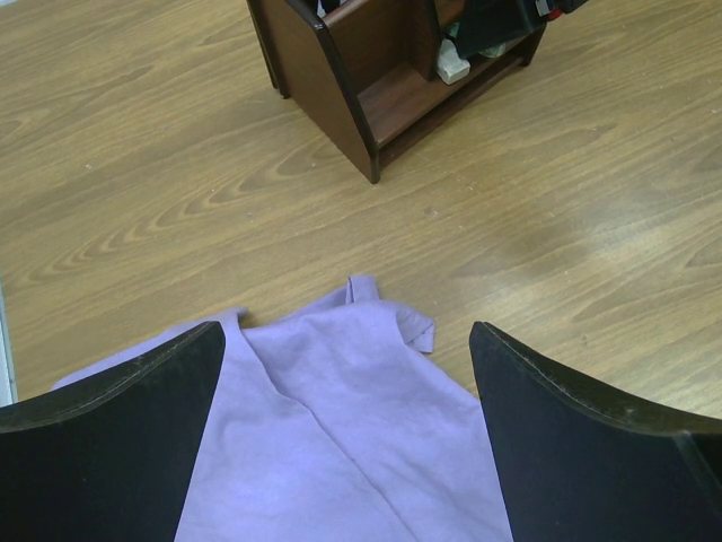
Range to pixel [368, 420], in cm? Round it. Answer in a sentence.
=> From where the picture was taken, pixel [368, 420] is about 31 cm away.
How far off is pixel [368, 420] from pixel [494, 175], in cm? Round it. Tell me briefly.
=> Straight-line distance, pixel [494, 175] to pixel [368, 420]: 22 cm.
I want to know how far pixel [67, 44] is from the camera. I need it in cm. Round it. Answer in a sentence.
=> The depth of pixel [67, 44] is 44 cm.
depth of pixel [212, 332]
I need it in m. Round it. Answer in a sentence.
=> From the lens, pixel [212, 332] is about 0.14 m away.
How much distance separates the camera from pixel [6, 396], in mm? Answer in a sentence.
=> The distance from the camera to pixel [6, 396] is 347 mm.
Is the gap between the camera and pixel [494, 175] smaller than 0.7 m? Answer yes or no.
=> Yes
